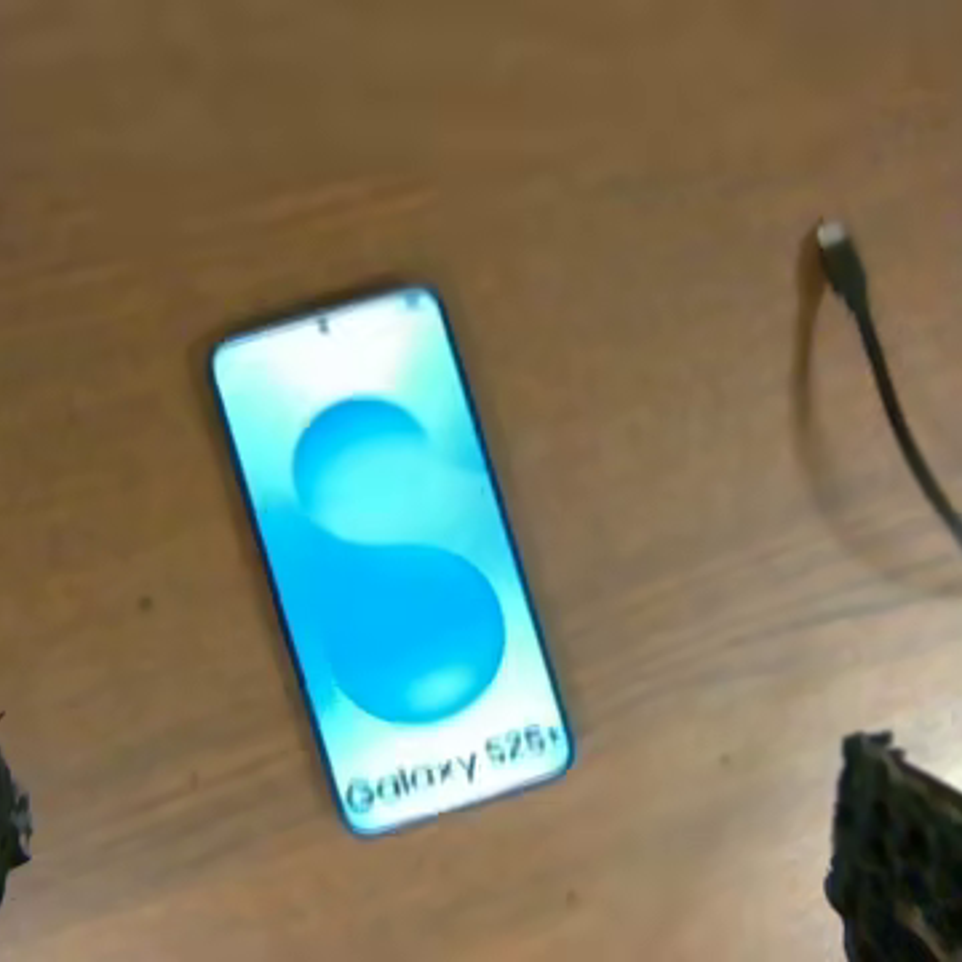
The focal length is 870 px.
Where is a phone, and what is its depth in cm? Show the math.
Pixel: (364, 466)
Edges: (316, 313), (464, 804)
Size in pixels = √((464 - 316)² + (804 - 313)²) = 513 px
True size ≈ 15.8 cm
Distance from the camera = focal length × true size / size in pixels = 870 × 15.8 / 513 = 26.8 cm
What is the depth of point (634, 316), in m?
0.28
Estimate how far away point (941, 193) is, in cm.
29.5
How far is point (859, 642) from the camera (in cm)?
28.8
